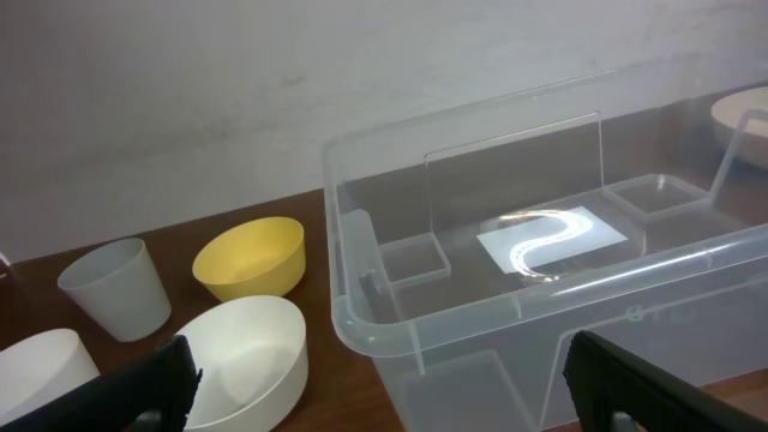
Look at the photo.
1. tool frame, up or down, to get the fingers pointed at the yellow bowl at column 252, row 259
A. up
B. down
B
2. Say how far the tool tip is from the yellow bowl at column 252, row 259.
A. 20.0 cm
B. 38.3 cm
B
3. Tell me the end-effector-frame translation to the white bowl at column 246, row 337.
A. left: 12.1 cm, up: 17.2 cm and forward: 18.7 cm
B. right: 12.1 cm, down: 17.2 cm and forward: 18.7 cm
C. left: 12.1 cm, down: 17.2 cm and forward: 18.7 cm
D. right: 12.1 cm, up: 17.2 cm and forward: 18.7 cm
C
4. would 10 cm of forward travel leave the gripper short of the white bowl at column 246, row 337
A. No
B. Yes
B
